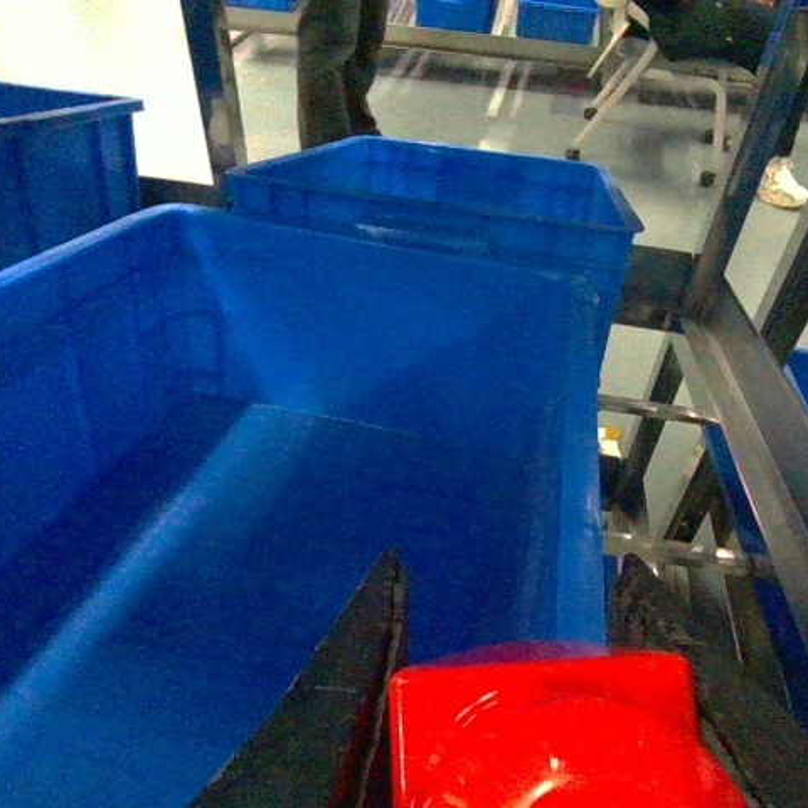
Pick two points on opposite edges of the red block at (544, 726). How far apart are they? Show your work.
Real size ≈ 3.1 cm
Opposite edges: (389, 726), (699, 726)
Size in the image = 699 - 389 = 310 px
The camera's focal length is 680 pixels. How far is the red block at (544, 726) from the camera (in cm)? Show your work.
Depth = focal length · real size / size in the image = 680 · 3.1 / 310 = 6.8 cm
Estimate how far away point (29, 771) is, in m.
0.307
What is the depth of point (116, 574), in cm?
40.8
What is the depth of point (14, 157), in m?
0.708
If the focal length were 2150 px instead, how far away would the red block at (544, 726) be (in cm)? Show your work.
Depth = focal length · real size / size in the image = 2150 · 3.1 / 310 = 21.5 cm
